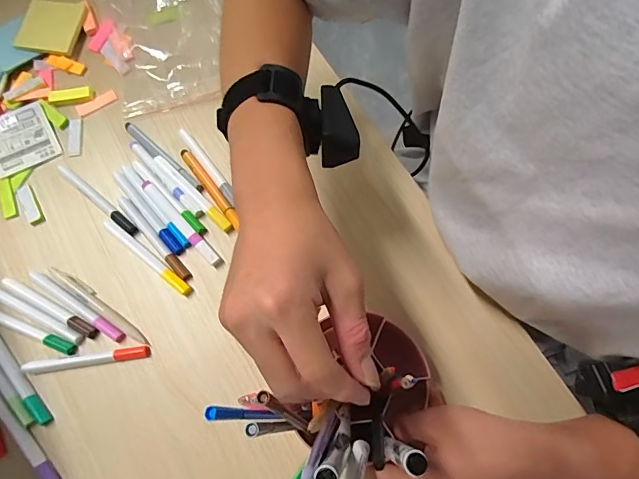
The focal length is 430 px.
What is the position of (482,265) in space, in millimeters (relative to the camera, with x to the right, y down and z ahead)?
(151, 24, 397)

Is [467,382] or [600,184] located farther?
[467,382]

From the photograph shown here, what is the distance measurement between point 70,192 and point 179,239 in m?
0.15

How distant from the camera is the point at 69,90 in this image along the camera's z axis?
54.1 cm

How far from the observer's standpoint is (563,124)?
26.6 centimetres

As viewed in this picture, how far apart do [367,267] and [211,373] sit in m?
0.20

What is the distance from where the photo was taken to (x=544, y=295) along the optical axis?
1.125 ft

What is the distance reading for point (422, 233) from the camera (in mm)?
497

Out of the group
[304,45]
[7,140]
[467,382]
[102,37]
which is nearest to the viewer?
[304,45]

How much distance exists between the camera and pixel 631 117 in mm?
226

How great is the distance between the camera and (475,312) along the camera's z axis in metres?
0.46

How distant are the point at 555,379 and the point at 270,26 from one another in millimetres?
402

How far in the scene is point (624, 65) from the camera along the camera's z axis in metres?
0.22

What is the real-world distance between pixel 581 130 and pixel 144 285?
42.2cm

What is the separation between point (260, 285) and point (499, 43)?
226 mm

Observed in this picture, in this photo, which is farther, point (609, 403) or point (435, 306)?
point (435, 306)

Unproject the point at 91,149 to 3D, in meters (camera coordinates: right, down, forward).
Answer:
(-0.281, -0.110, 0.529)

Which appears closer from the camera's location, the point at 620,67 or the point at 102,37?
the point at 620,67

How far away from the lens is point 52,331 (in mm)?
455

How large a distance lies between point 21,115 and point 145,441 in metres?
0.42

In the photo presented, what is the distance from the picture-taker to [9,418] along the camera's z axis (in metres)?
0.43

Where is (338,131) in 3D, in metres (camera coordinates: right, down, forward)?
(0.014, -0.080, 0.319)

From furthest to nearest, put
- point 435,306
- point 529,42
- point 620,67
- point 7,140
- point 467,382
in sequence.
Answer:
1. point 7,140
2. point 435,306
3. point 467,382
4. point 529,42
5. point 620,67
